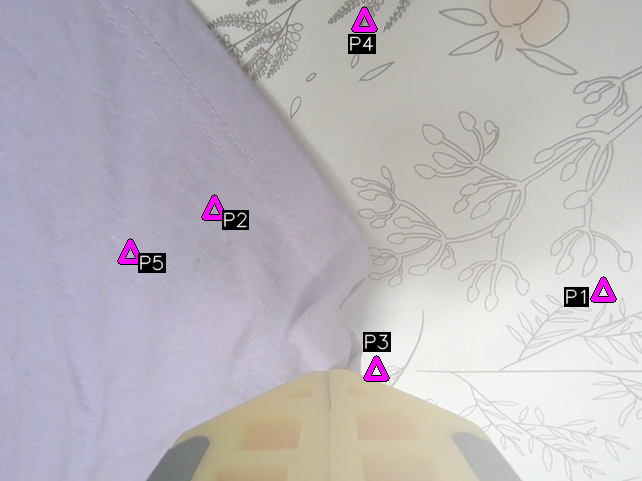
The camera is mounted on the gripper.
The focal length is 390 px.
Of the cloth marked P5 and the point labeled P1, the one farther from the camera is the cloth marked P5.
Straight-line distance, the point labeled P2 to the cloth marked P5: 4 cm.
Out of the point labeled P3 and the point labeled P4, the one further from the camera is the point labeled P3.
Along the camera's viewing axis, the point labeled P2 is 13 cm out.
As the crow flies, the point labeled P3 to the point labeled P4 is 10 cm.
